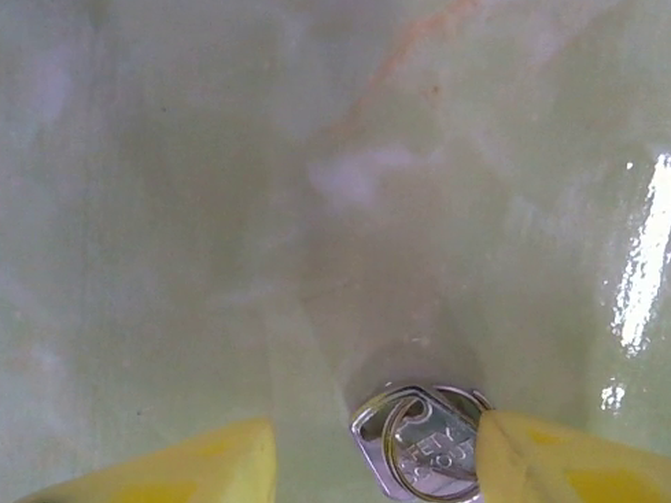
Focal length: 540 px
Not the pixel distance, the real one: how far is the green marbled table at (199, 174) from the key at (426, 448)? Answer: ~6.5 cm
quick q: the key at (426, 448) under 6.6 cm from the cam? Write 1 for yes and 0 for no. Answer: 0
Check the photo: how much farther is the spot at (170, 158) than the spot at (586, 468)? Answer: ~2.5 cm
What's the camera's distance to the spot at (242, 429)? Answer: ~8.7 cm
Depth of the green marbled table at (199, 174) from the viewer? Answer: ~9.5 cm
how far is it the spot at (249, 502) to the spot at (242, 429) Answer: ~1.3 cm
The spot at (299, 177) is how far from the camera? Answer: ~9.2 cm
